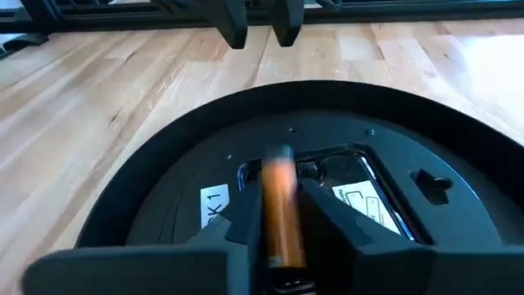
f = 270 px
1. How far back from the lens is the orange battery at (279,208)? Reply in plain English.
The estimated depth of the orange battery at (279,208) from the camera is 0.10 meters.
